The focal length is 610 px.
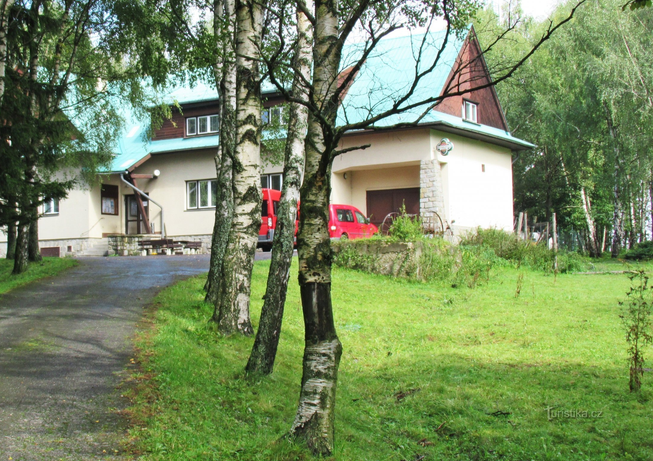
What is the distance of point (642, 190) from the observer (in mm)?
29717

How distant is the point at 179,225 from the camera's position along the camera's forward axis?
28317 mm

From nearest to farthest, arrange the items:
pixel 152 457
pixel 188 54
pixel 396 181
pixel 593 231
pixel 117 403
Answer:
1. pixel 152 457
2. pixel 117 403
3. pixel 188 54
4. pixel 396 181
5. pixel 593 231

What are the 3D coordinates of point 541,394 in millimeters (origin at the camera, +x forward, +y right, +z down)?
(6957, 2454, 1863)

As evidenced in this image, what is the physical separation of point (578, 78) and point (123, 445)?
32.0m

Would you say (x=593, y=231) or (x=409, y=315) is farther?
(x=593, y=231)

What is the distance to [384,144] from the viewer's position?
2383 cm

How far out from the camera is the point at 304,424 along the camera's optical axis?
4997mm

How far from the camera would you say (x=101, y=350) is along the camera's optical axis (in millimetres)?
7706

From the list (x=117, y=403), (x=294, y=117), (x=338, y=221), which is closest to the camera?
(x=117, y=403)

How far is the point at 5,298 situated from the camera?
12.5 meters

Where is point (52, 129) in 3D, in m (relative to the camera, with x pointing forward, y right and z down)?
(13.61, -6.11, -2.25)

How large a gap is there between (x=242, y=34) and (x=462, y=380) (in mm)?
5461

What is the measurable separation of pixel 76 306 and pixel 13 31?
240 inches

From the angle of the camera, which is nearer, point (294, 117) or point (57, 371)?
point (57, 371)

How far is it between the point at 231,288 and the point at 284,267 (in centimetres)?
136

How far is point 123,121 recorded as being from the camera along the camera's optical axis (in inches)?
846

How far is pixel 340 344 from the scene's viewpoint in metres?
5.08

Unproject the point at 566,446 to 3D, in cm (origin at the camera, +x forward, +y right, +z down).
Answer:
(555, 218, 196)

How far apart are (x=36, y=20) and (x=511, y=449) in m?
12.8

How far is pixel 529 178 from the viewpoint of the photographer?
139 ft

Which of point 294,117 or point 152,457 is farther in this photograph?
point 294,117

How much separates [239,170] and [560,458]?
535cm
